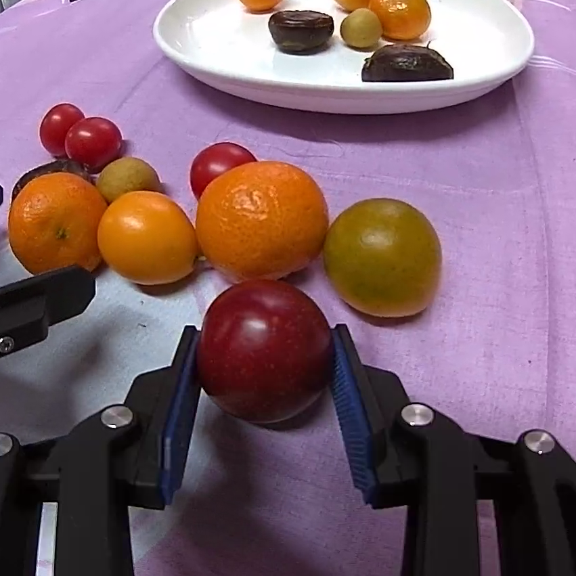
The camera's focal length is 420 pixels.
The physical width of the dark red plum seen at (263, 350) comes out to 35 mm.
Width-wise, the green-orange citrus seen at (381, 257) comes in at 37 mm.
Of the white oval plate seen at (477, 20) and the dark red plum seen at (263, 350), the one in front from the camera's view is the dark red plum.
